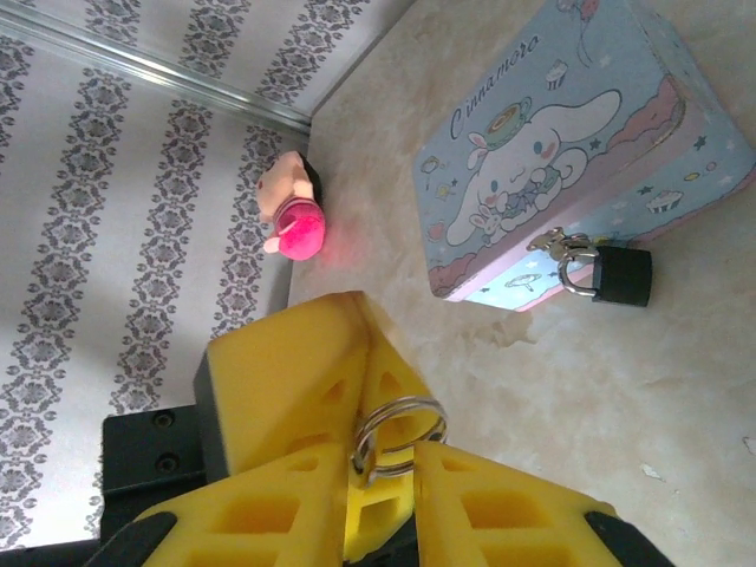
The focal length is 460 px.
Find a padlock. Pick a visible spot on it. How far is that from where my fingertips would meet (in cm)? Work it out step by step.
Where the fingertips would meet: at (385, 458), depth ≈ 9.4 cm
Padlock: at (620, 268), depth ≈ 25.2 cm
Forward = object depth - fingertip depth = 25.2 - 9.4 = 15.8 cm
Right of the fingertips ≈ 13.1 cm
Down from the fingertips ≈ -4.4 cm
Total distance = √(forward² + right² + down²) = √(15.8² + 13.1² + (-4.4)²) = 21.0 cm
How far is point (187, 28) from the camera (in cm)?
69.4
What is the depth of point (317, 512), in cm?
6.4
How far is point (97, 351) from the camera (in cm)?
70.7
